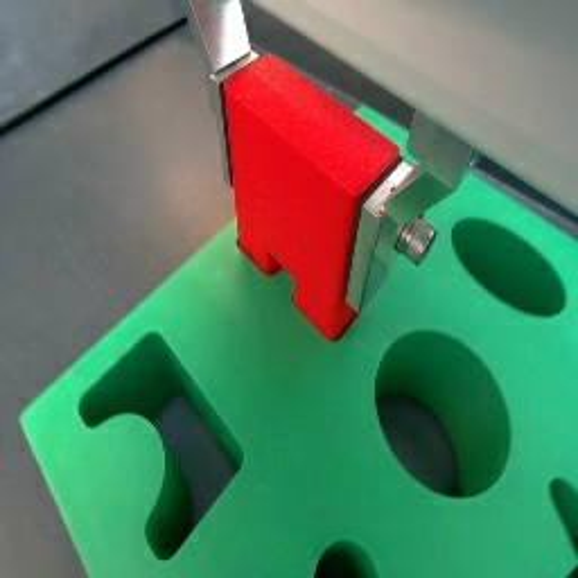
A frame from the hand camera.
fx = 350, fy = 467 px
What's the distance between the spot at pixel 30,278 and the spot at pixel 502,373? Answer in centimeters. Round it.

I get 28 cm.

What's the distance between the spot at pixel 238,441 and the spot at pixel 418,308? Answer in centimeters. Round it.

I get 9 cm.

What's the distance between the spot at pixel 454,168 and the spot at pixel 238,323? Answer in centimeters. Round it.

I get 10 cm.

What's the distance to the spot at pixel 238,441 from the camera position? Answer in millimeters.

135 mm from the camera.

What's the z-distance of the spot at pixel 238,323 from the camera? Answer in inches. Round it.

Its depth is about 6 in.

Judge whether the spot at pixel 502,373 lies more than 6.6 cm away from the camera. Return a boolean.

true

